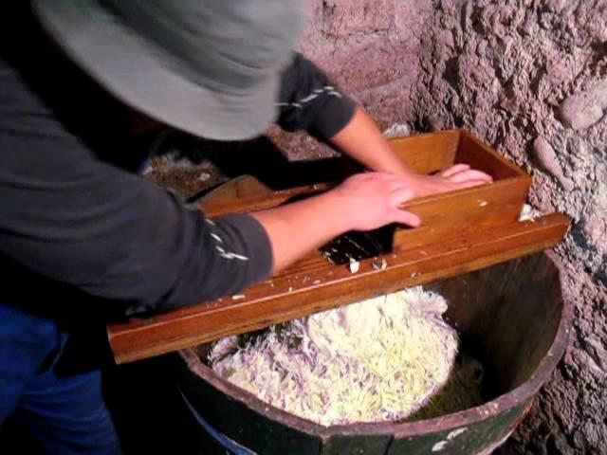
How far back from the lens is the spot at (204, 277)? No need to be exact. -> ~1.6 m
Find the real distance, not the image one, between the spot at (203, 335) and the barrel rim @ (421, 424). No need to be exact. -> ~0.5 m
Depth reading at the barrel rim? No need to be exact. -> ~1.8 m
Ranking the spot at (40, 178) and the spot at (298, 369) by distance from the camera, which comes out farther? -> the spot at (298, 369)
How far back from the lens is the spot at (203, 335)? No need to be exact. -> ~1.9 m
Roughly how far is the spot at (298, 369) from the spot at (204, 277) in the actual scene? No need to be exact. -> ~0.7 m
